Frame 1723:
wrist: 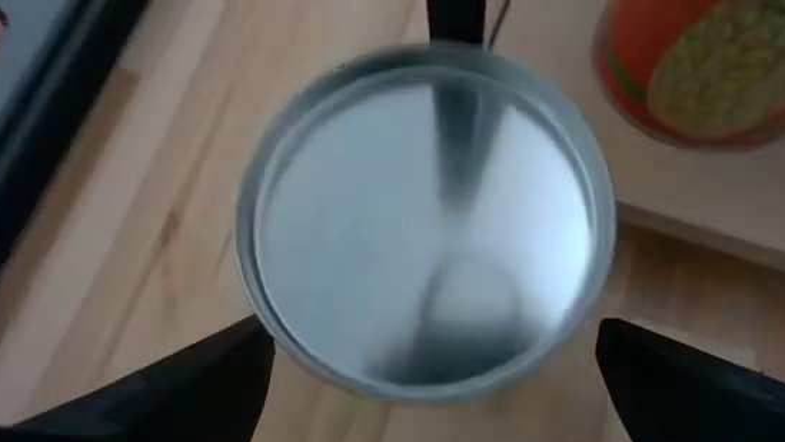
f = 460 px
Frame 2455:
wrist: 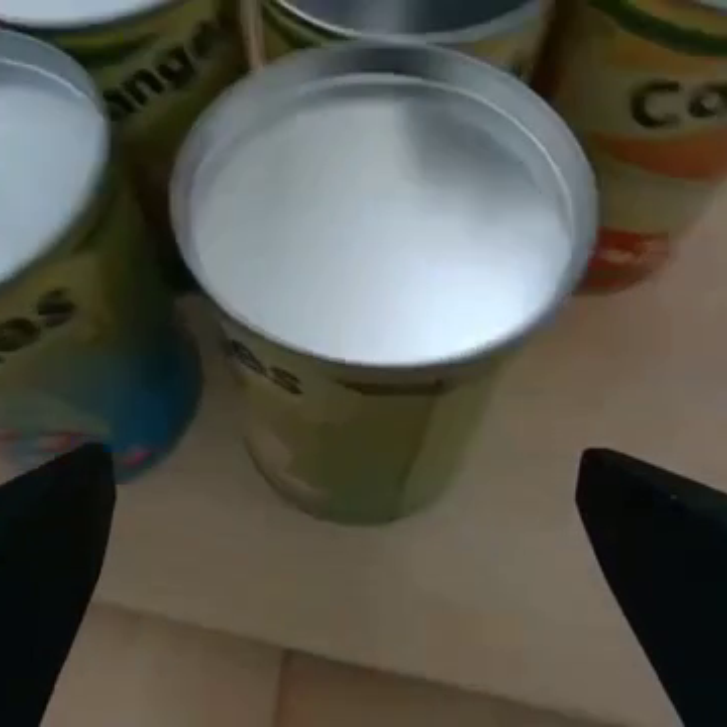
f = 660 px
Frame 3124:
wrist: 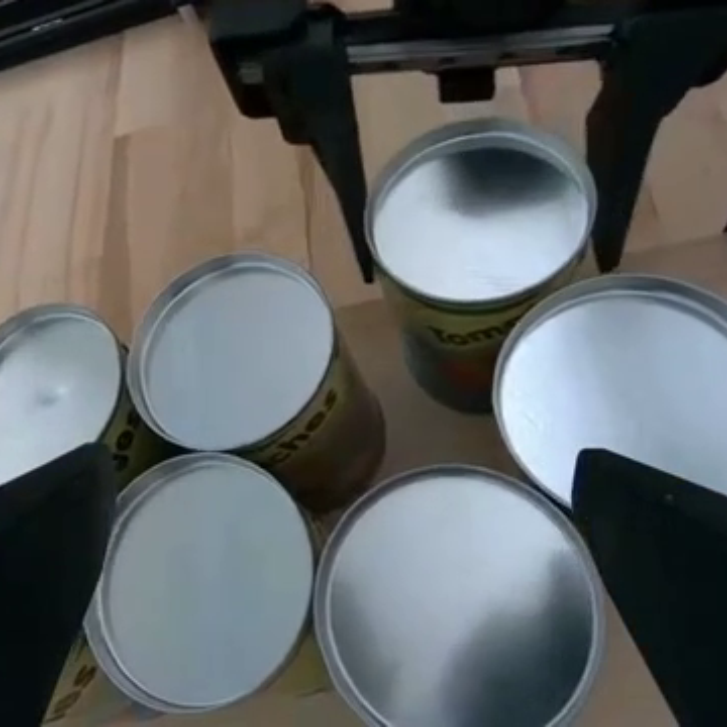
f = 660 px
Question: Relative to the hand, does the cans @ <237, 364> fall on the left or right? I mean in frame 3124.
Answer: left

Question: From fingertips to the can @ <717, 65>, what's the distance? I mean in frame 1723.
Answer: 8.8 cm

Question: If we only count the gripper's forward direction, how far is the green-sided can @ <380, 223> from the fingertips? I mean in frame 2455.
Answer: 1.0 cm

